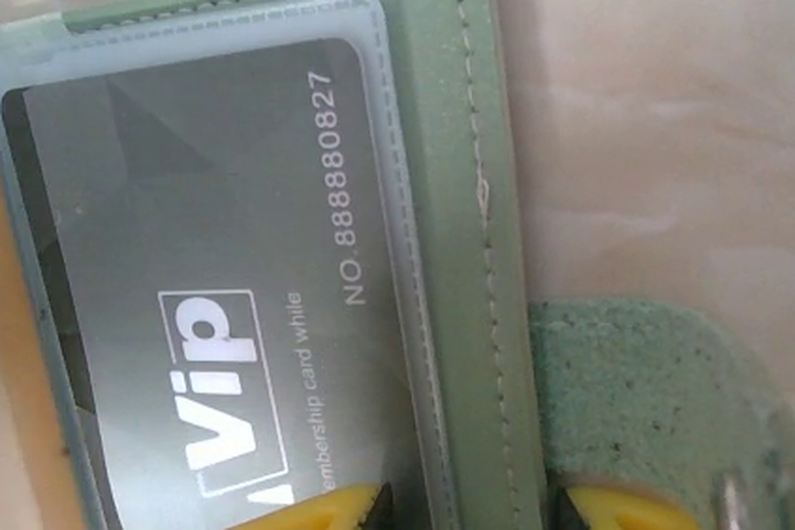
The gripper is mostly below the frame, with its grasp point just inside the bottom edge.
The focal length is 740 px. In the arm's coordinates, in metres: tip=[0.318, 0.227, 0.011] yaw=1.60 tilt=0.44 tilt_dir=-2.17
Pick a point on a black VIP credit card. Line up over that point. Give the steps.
Black VIP credit card: at (202, 194)
Going straight down, the gripper lands at: (477, 520)
Gap right in the picture ≈ -0.032 m
Gap up in the picture ≈ 0.041 m
Picture right, in the arm's axes = (cos(yaw), sin(yaw)) = (cos(1.60), sin(1.60)) = (-0.029, 1.000)
Picture up, in the arm's axes = (-sin(yaw), cos(yaw)) = (-1.000, -0.029)
Move = gap right × picture right + gap up × picture up = -0.032 × (-0.029, 1.000) + 0.041 × (-1.000, -0.029) = (-0.040, -0.033) m
Target = tip + move = (0.318, 0.227) + (-0.040, -0.033) = (0.278, 0.194) m
Distance to move = √((-0.040)² + (-0.033)²) = 0.052 m
Lined up to begin with (within 0.02 m)? 0.052 ≥ 0.02, so no
